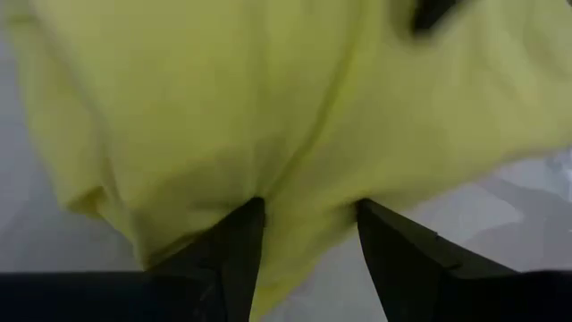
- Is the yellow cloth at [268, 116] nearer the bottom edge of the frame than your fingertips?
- No.
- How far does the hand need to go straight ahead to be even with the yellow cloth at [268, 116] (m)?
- 0.017 meters.
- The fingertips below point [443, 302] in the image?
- No.
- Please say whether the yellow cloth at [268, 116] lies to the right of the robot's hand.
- No.
